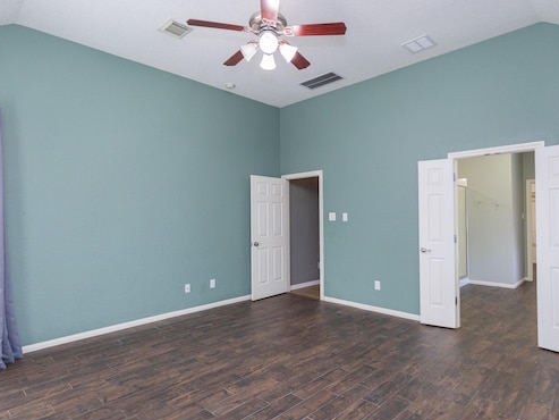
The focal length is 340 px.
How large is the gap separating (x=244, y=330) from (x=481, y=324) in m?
2.93

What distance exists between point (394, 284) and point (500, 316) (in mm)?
1457

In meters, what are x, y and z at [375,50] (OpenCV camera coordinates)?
(1.17, -1.91, 3.98)

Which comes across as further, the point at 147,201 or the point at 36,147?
the point at 147,201

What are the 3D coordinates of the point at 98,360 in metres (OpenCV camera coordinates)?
(-1.73, 1.44, 3.38)

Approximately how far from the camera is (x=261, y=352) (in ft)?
11.3

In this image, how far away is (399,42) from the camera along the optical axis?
12.4ft

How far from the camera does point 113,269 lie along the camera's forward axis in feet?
13.8

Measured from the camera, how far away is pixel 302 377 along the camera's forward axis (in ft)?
9.47

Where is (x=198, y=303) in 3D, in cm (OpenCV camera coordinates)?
(-114, 135, 497)

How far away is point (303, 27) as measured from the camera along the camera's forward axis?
2.58 meters

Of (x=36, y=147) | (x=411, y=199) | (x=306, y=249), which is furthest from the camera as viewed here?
(x=306, y=249)

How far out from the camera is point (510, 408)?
7.61 ft

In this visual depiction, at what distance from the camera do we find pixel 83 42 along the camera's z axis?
12.9 ft

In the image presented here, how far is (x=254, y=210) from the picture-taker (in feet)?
18.3

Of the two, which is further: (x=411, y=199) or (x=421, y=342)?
(x=411, y=199)

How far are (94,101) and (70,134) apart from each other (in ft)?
1.62

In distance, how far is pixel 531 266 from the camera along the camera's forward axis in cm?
669

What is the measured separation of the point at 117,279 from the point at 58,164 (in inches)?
57.9

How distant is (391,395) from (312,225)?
4364 millimetres

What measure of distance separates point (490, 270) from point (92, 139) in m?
6.80

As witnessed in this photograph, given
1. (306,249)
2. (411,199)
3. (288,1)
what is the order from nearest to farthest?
(288,1) → (411,199) → (306,249)

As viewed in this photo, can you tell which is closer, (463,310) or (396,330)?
(396,330)
